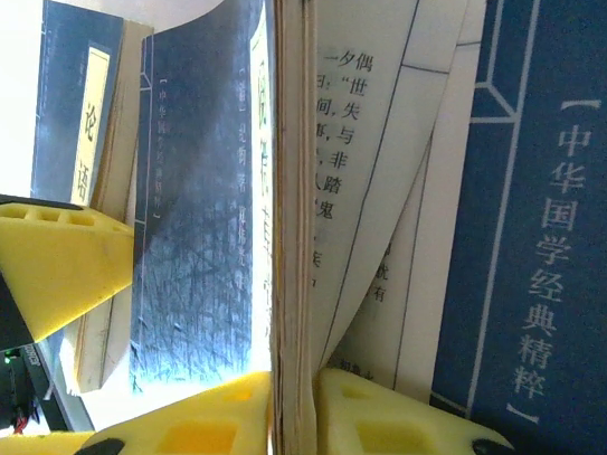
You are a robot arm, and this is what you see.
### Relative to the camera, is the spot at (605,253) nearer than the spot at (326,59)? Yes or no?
Yes

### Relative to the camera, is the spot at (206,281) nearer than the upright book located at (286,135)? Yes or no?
No

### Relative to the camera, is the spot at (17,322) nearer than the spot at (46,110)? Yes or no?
Yes

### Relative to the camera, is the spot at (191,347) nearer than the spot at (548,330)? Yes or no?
No

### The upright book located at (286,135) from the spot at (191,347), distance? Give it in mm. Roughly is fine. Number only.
88

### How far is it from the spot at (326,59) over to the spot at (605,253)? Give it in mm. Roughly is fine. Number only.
60

